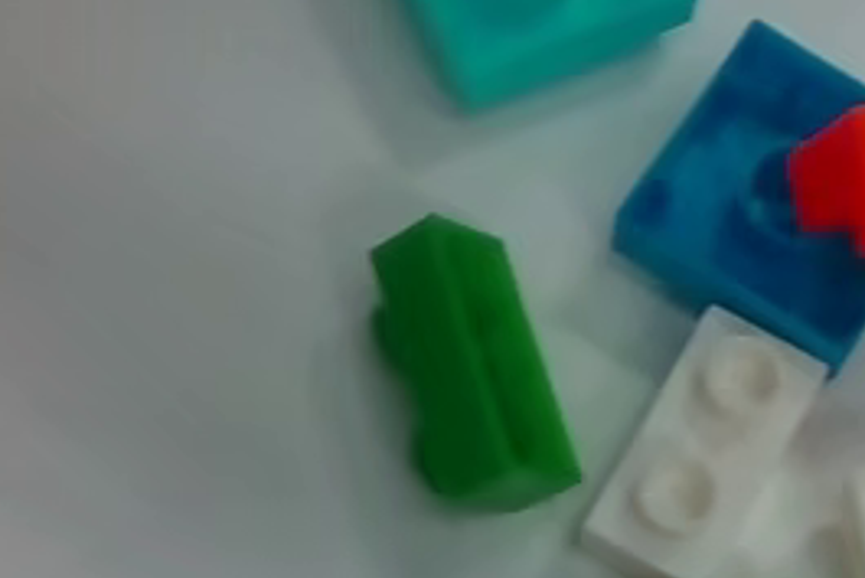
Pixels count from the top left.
Question: Within the frame, could more equal-width items be lined up side by side to the left of the white block at pixel (693, 471) than to its right?
Answer: yes

Question: In a horizontally flipped print of this photo, which half, left or right, should you tell a friend to check for the white block at pixel (693, 471)?
Answer: left

